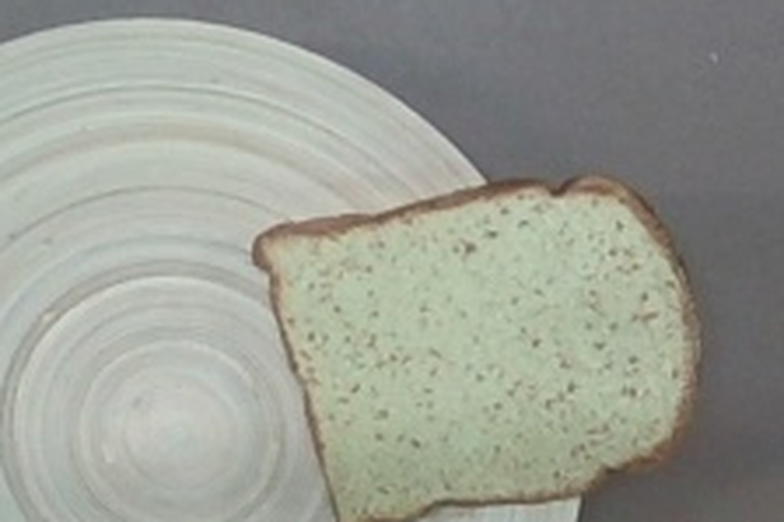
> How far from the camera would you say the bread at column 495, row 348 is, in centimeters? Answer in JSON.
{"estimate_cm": 46.4}
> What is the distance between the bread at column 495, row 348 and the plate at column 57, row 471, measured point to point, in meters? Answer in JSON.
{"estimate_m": 0.176}
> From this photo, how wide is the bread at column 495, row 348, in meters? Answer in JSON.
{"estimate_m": 0.142}
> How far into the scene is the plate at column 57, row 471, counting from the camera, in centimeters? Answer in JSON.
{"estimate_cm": 51.6}
